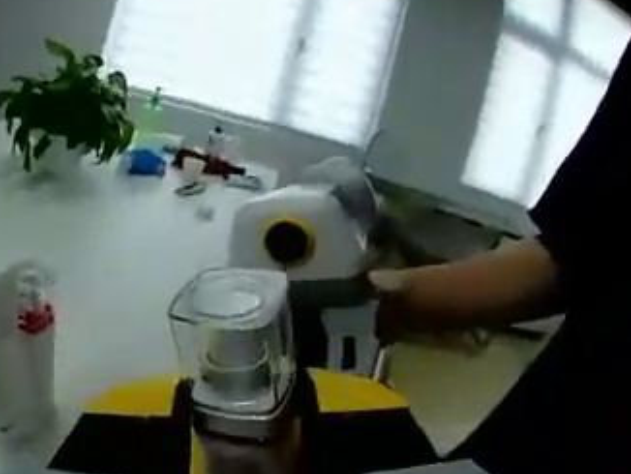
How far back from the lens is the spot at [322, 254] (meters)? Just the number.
0.21
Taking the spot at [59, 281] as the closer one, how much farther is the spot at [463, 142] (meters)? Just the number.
1.96
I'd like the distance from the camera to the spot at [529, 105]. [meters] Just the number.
2.47
